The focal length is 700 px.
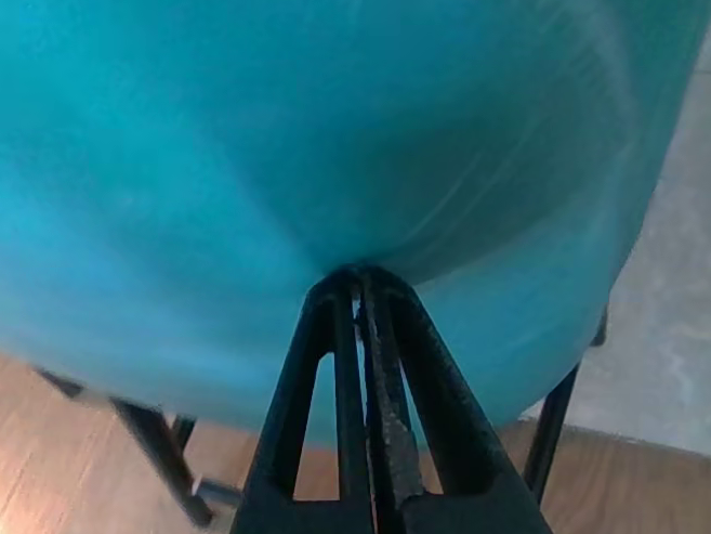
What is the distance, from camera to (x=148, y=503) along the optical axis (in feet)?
2.795

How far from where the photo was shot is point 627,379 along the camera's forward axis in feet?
2.769

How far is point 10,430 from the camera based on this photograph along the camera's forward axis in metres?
0.944

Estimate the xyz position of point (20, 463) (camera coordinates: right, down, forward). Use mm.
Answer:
(-468, 273, 914)

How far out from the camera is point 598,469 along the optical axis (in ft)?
2.592

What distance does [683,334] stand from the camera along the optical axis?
86.6 cm

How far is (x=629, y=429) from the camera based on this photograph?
31.89 inches

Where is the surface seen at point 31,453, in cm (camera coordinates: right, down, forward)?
(-45.3, 26.0, 91.9)

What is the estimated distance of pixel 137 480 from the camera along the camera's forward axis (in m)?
0.871

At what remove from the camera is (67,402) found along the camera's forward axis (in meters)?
0.955

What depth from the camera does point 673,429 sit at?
80.2cm

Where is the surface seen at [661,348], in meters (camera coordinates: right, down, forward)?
(0.366, 0.099, 0.860)
